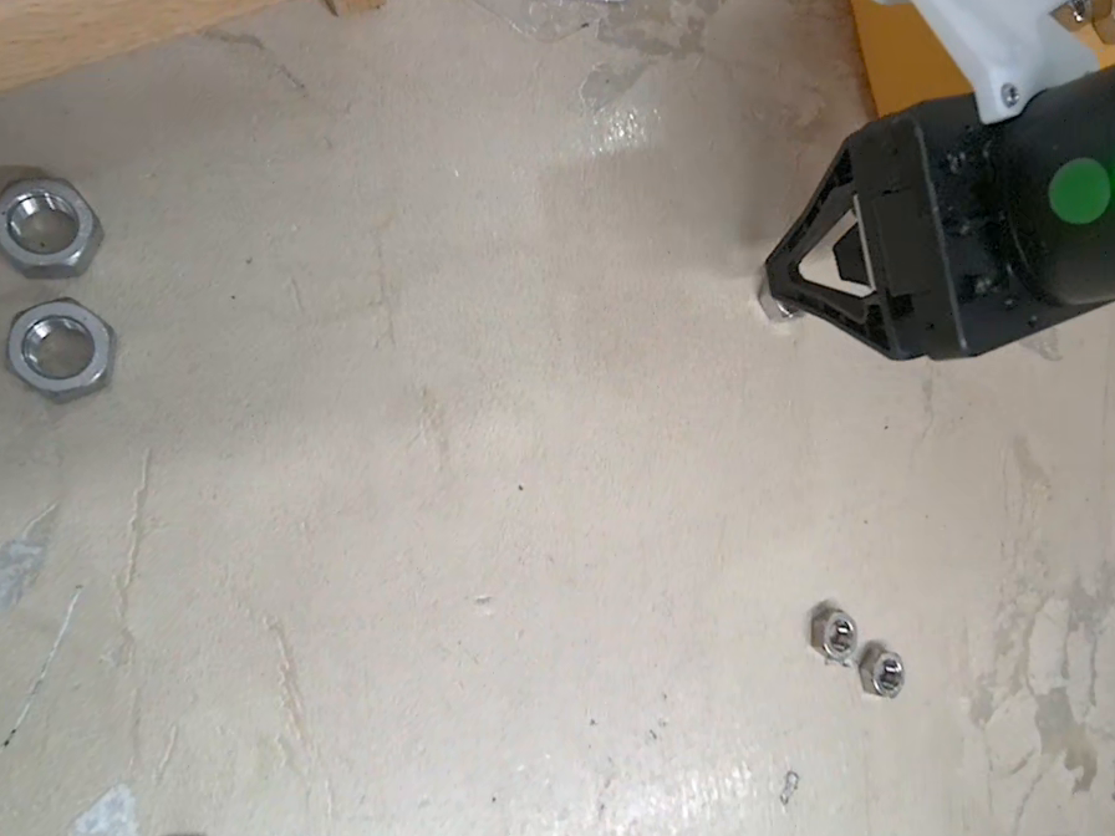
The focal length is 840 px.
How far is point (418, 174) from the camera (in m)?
0.28
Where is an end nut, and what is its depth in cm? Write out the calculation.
Pixel: (60, 340)
Edges: (35, 387), (87, 309)
Size in the image = √((87 − 35)² + (387 − 309)²) = 94 px
True size ≈ 2.5 cm
Depth = focal length × true size / size in the image = 840 × 2.5 / 94 = 22.3 cm
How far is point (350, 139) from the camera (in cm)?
27.4
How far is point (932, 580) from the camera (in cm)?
35.7
